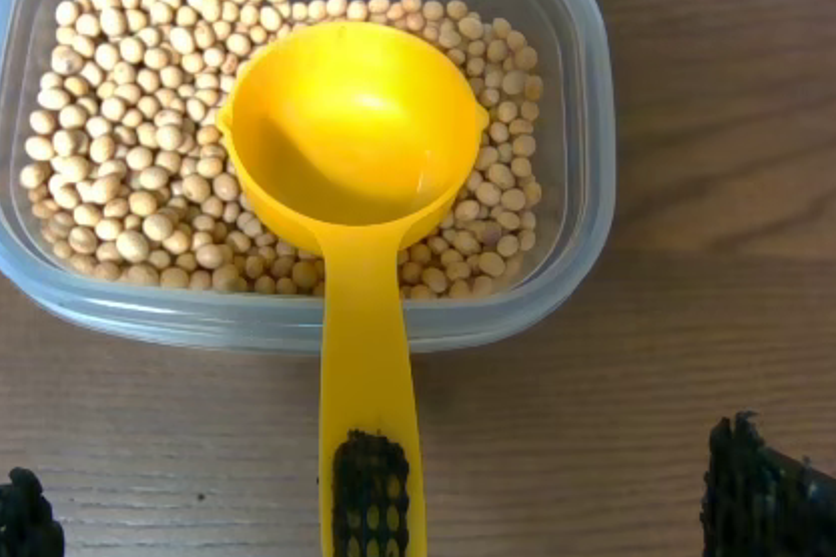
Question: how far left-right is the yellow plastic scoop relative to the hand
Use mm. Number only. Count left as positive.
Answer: 2

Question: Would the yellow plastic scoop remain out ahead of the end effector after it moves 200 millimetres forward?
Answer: no

